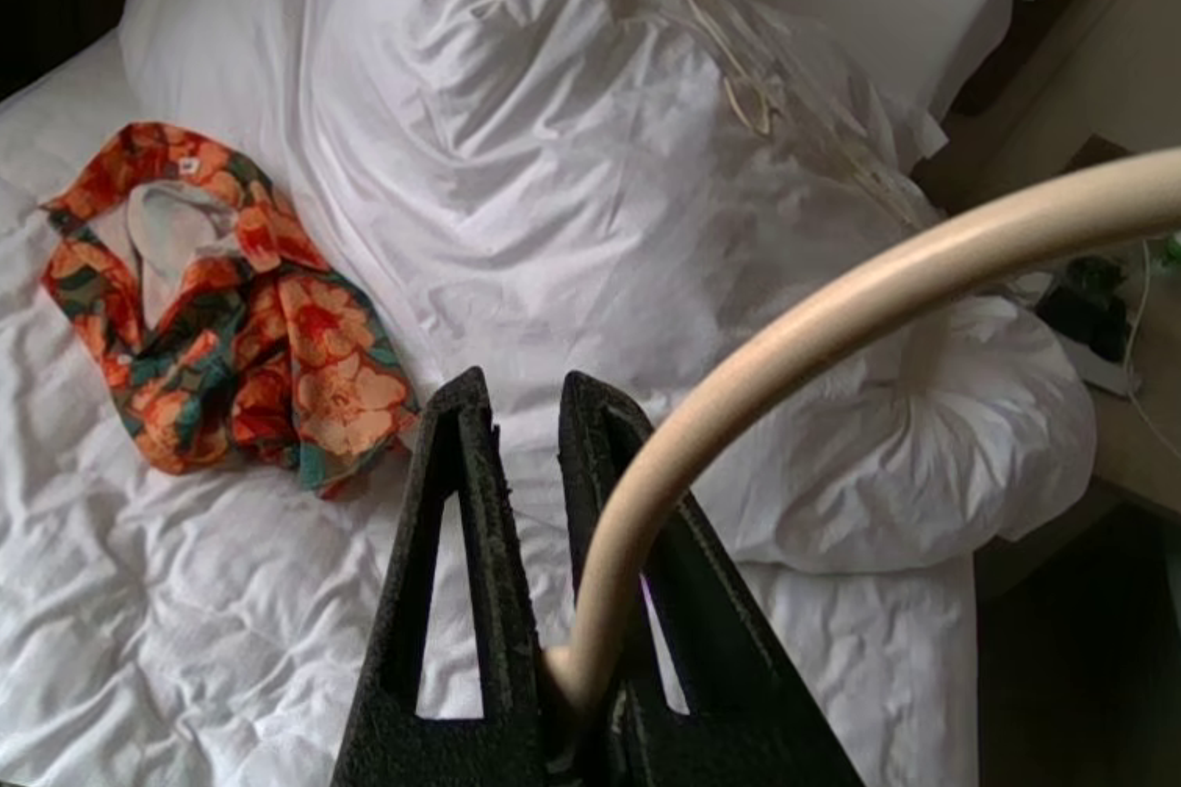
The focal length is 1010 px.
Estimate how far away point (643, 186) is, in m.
0.825
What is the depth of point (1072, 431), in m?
1.065
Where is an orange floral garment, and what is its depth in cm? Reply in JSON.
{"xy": [232, 335], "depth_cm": 84.0}
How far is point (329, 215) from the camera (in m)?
0.942
